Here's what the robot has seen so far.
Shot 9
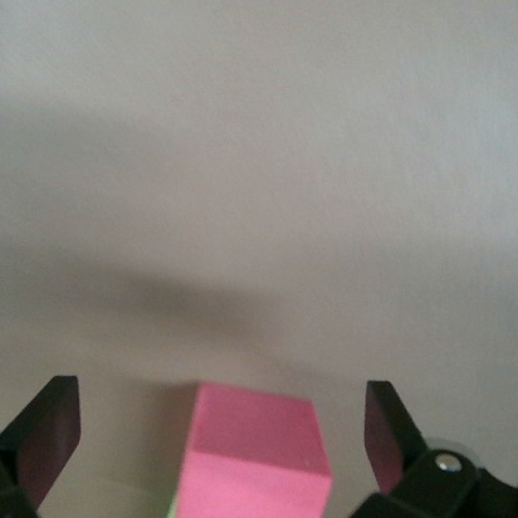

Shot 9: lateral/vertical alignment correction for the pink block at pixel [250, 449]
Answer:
right 0.9 centimetres, down 3.5 centimetres
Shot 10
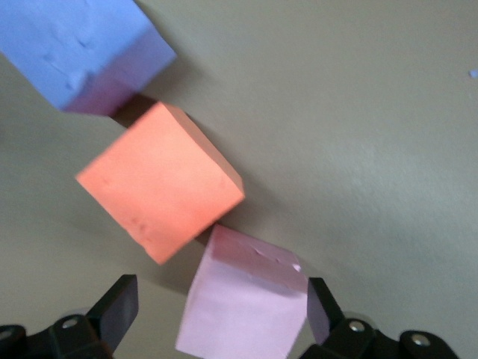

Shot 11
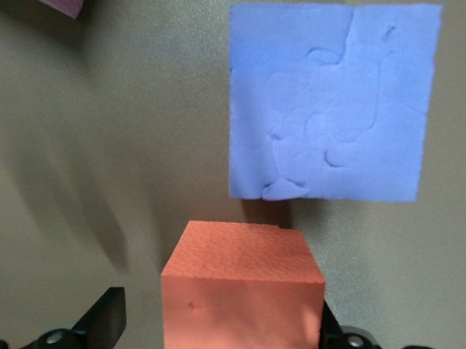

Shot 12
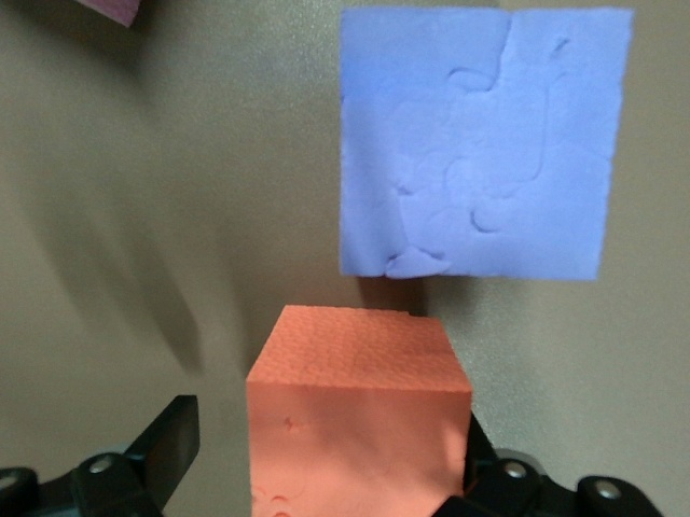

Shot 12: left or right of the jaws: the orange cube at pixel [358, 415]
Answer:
right
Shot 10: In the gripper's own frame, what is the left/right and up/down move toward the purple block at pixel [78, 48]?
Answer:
left 6.6 centimetres, up 12.7 centimetres
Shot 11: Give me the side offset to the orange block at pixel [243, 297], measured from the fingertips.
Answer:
right 1.4 centimetres
